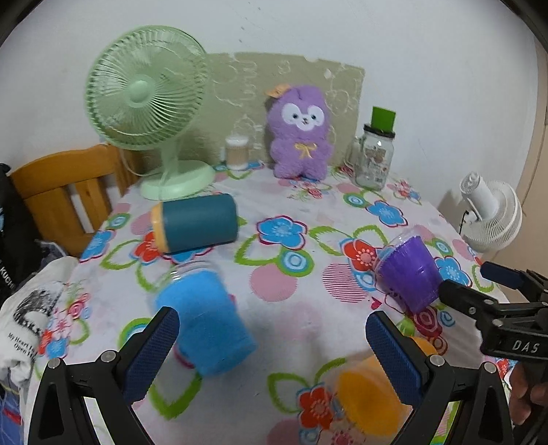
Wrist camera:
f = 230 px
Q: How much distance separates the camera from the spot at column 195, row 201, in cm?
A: 27.6 centimeters
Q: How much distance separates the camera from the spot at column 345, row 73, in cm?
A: 44.9 centimeters
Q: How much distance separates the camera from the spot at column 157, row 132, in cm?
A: 30.9 centimeters
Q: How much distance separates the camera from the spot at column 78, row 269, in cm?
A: 23.7 centimeters
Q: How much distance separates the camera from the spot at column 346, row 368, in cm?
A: 16.6 centimeters
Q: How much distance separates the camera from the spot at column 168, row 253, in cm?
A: 28.0 centimeters
